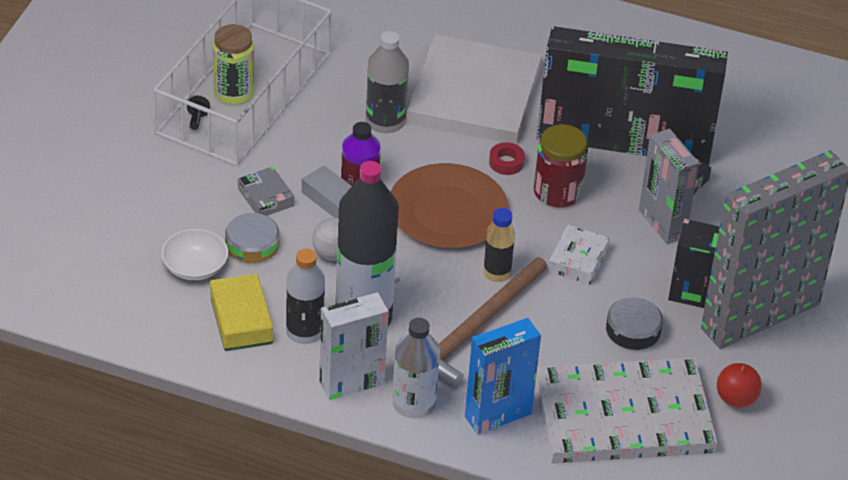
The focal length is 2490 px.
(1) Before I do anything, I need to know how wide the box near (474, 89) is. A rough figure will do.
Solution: 0.2 meters
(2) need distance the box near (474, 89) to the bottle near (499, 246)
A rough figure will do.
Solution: 0.4 meters
